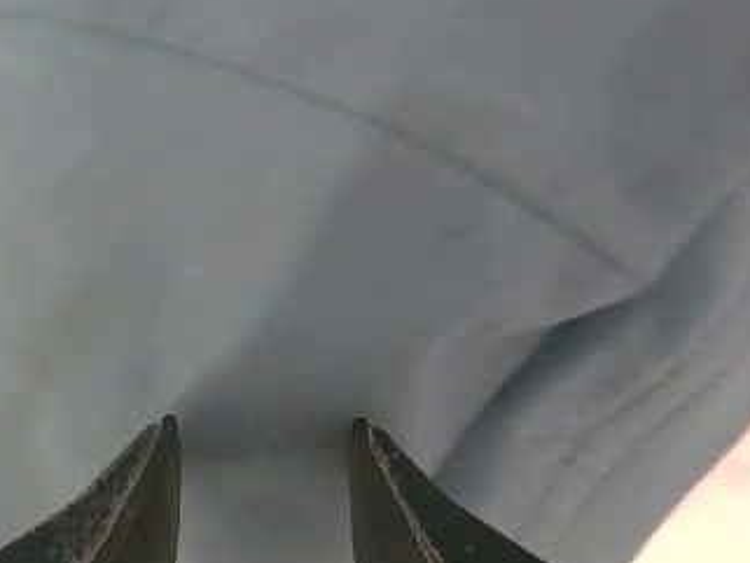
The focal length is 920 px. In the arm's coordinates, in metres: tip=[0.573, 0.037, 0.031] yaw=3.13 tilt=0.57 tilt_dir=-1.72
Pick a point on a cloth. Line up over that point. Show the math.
Cloth: at (1, 113)
Where the gripper would land: (257, 420)
Offset right in the picture ≈ -0.040 m
Offset up in the picture ≈ 0.054 m
Picture right, in the arm's axes = (cos(yaw), sin(yaw)) = (cos(3.13), sin(3.13)) = (-1.000, 0.012)
Picture up, in the arm's axes = (-sin(yaw), cos(yaw)) = (-0.012, -1.000)
Move = offset right × picture right + offset up × picture up = -0.040 × (-1.000, 0.012) + 0.054 × (-0.012, -1.000) = (0.039, -0.054) m
Goal = tip + move = (0.573, 0.037) + (0.039, -0.054) = (0.612, -0.017) m
Distance to move = √(0.039² + (-0.054)²) = 0.067 m
Lined up to begin with (within 0.02 m)? 0.067 ≥ 0.02, so no
